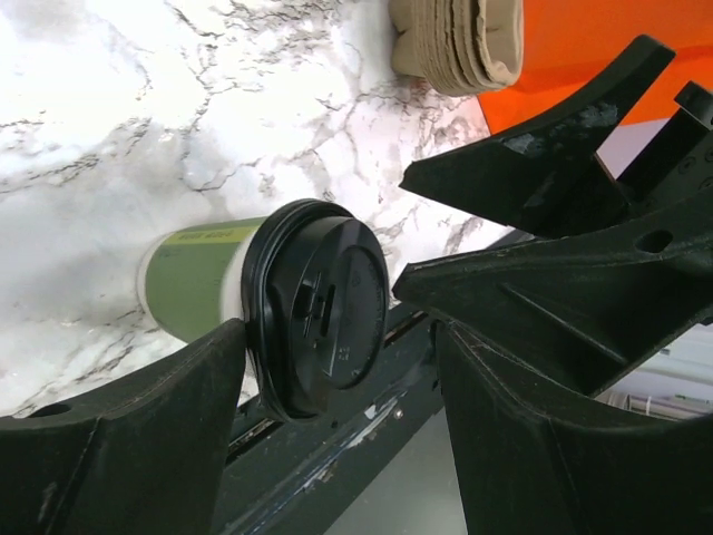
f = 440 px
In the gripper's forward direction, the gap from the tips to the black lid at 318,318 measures 0.8 cm.
